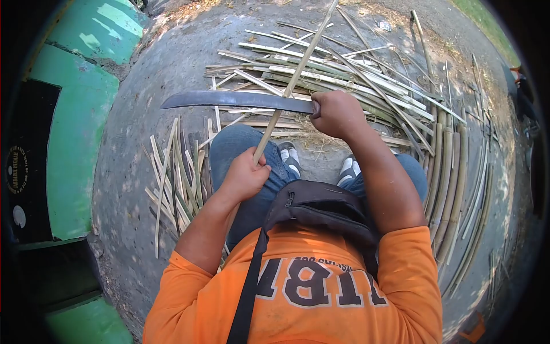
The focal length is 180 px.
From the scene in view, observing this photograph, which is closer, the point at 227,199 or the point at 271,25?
the point at 227,199

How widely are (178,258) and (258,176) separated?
0.224 metres

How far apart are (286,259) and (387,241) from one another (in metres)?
0.186

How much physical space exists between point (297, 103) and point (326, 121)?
0.206ft

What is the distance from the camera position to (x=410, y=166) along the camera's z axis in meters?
0.306

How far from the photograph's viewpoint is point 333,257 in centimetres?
27.9

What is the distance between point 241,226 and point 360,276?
0.965 ft

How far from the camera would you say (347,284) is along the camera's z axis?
209mm

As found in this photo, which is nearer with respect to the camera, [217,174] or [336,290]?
[336,290]

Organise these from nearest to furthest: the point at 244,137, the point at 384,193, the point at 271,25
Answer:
the point at 384,193 → the point at 244,137 → the point at 271,25

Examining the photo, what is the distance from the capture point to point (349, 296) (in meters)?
0.186

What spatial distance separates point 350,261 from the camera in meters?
0.281

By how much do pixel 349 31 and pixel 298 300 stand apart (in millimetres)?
1301

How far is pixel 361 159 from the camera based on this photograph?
289 millimetres

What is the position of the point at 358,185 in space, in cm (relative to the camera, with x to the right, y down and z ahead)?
(19.8, 2.5, 38.9)

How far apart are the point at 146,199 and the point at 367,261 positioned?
1.101m

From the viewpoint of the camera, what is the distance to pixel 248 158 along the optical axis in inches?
13.20

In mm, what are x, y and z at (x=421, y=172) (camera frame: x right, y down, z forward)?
(334, -6, 301)

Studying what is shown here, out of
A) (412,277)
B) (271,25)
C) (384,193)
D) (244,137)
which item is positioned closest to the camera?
(412,277)

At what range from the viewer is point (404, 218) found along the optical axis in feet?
0.772

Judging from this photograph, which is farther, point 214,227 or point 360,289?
point 214,227

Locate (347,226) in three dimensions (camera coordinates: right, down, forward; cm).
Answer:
(11.6, 8.4, 26.3)

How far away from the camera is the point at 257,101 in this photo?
29.3 centimetres
